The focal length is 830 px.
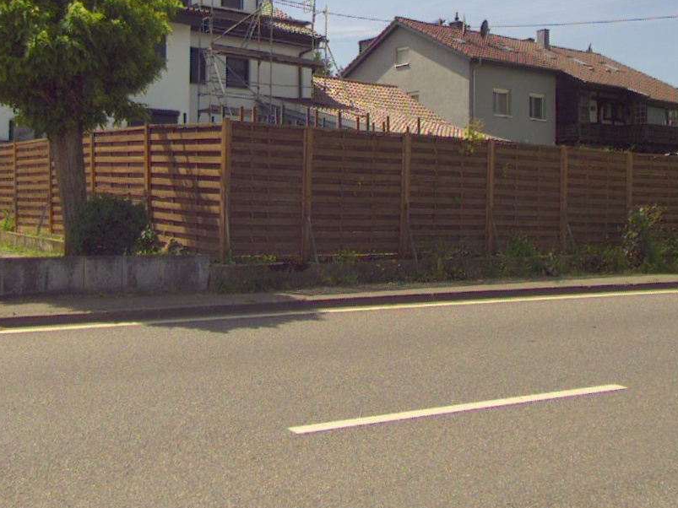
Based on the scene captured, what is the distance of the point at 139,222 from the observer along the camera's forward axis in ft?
39.8

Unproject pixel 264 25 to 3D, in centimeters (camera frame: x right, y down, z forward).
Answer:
(-272, -811, 3038)

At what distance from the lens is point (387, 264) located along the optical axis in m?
12.6

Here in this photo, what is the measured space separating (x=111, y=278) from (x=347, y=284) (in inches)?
123

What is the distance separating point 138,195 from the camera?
33.8 ft

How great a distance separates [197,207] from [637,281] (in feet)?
23.1

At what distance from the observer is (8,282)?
30.5 feet

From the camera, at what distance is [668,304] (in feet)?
38.3

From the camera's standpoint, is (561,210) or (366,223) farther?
(561,210)

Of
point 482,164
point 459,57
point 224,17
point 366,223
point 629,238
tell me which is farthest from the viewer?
point 459,57

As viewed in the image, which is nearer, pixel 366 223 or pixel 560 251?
pixel 366 223

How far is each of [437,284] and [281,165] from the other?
2.58 meters

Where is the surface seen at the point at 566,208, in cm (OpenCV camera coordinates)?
(392, -81, 1573)

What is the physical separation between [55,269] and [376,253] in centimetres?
484

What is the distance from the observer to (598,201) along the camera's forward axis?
16226 mm

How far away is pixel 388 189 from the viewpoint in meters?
12.9

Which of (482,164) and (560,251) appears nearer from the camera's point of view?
(482,164)

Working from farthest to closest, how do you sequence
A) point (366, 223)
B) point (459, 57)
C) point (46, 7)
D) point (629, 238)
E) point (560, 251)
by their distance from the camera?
1. point (459, 57)
2. point (629, 238)
3. point (560, 251)
4. point (366, 223)
5. point (46, 7)

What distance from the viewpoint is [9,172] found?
16283mm

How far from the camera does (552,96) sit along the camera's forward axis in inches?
1788

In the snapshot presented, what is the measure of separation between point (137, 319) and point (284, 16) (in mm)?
24605

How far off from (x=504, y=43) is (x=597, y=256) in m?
31.6

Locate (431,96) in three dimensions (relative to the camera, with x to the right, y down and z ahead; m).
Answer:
(4.41, -7.54, 42.44)
